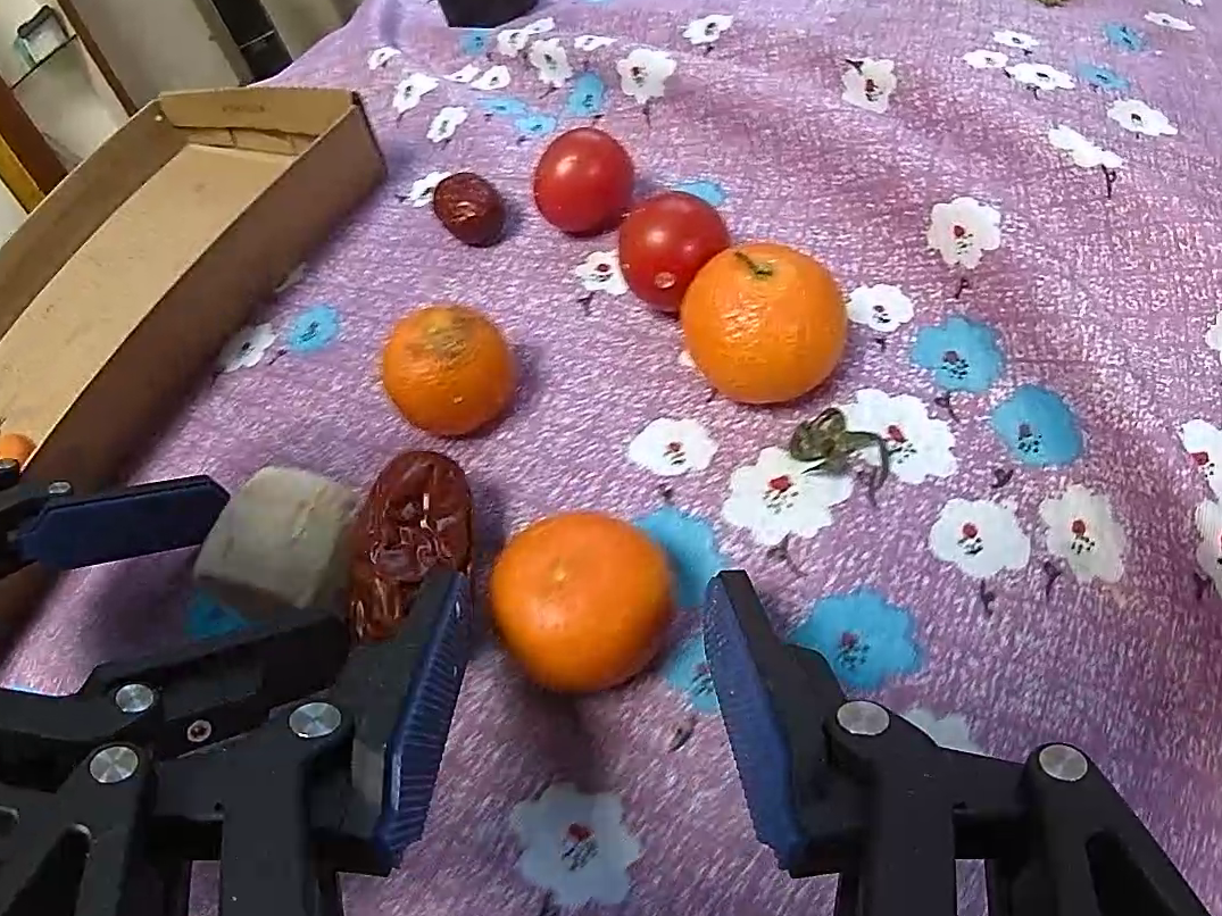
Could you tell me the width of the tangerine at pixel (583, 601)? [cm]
Roughly 3.2 cm.
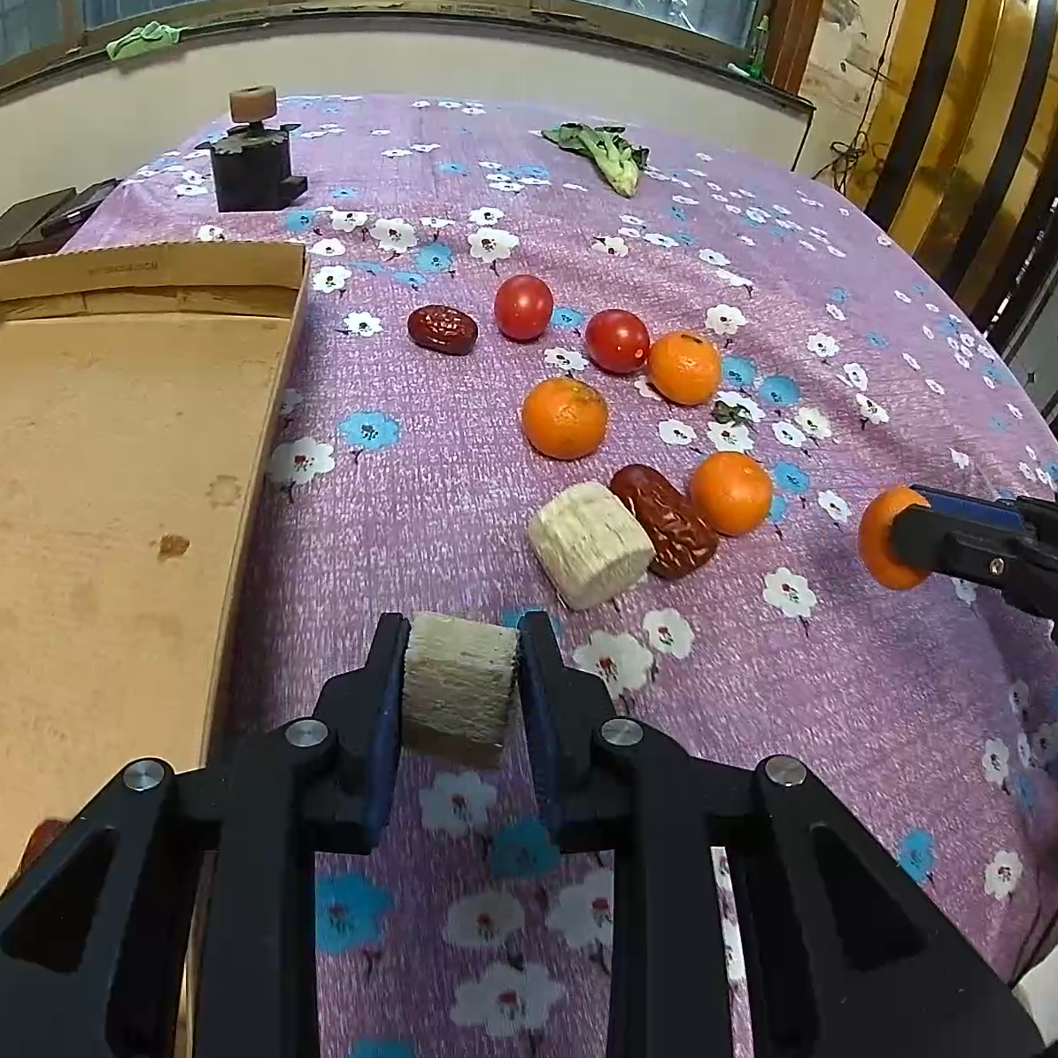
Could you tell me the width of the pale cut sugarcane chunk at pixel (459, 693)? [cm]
Roughly 2.2 cm.
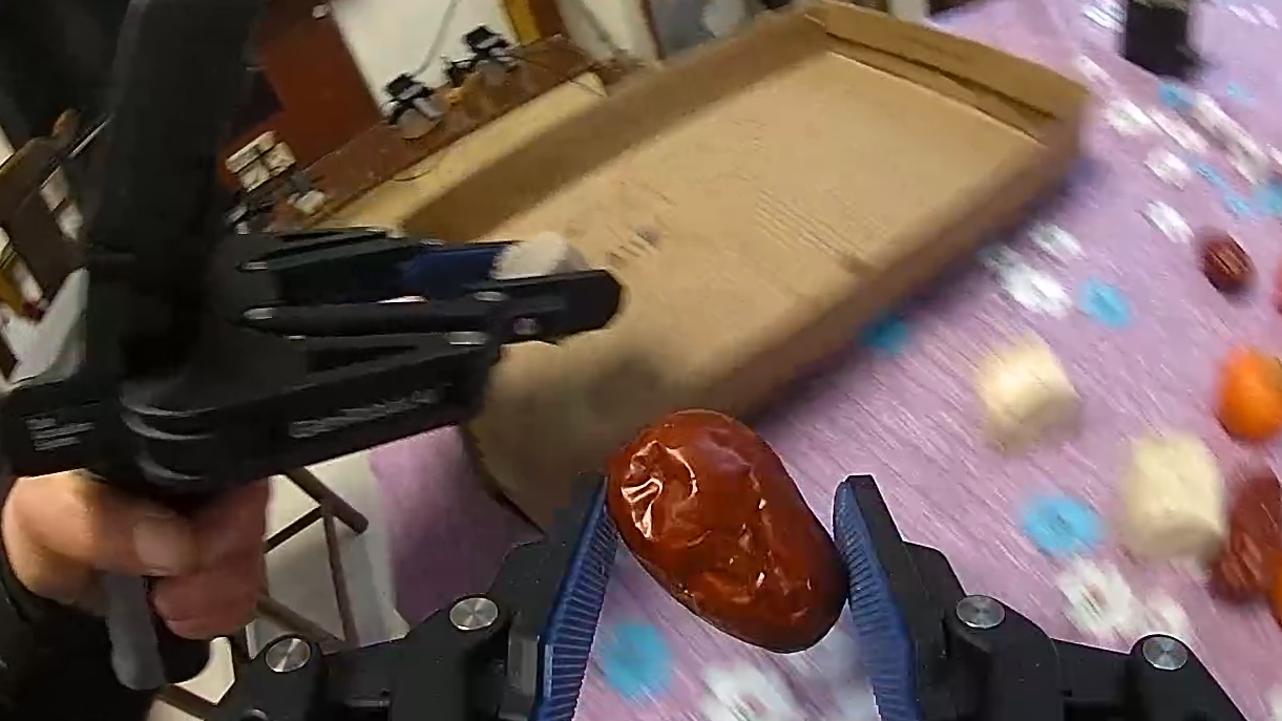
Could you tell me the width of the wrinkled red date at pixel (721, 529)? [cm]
Roughly 2.9 cm.
